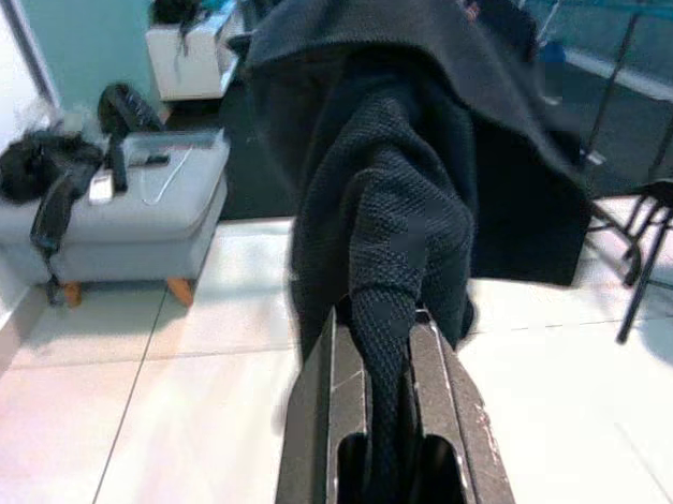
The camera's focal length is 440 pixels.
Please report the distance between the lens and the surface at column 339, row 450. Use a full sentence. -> From where the picture was taken, the surface at column 339, row 450 is about 2.5 in away.
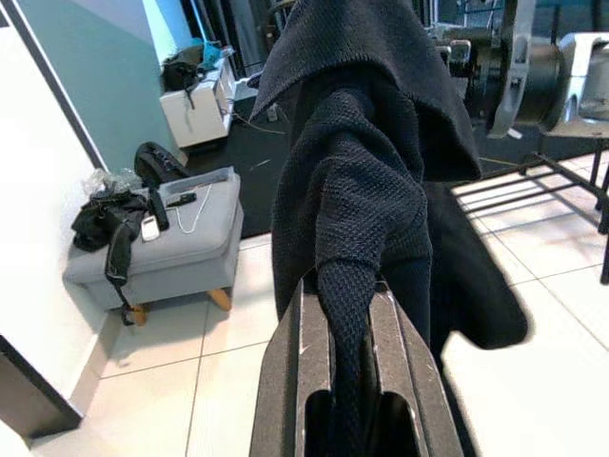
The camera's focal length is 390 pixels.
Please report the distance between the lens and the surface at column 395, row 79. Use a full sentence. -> From where the picture was taken, the surface at column 395, row 79 is about 4.7 in away.
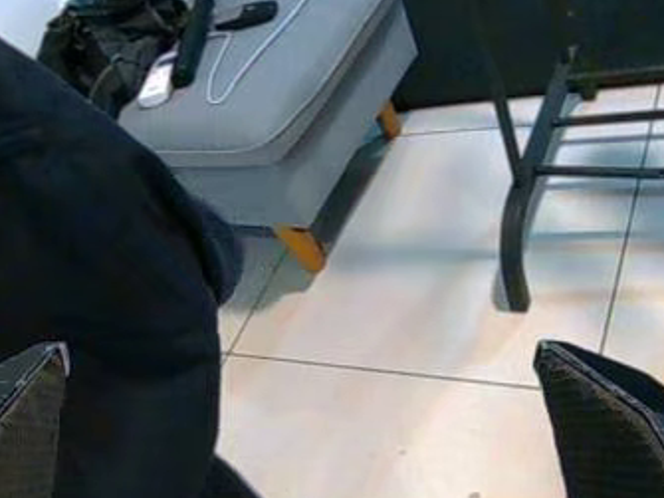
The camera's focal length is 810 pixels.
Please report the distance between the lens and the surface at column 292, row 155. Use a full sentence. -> From where the picture was taken, the surface at column 292, row 155 is about 42.8 in away.
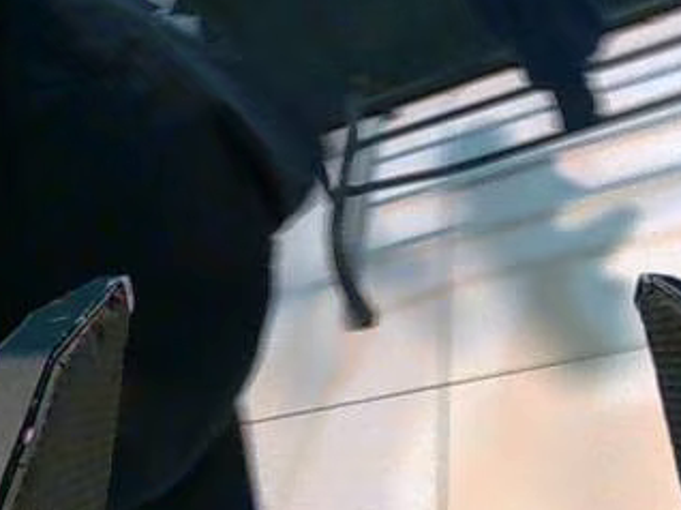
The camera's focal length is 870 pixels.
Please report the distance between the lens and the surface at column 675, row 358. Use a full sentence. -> From where the picture was taken, the surface at column 675, row 358 is about 4.2 in away.
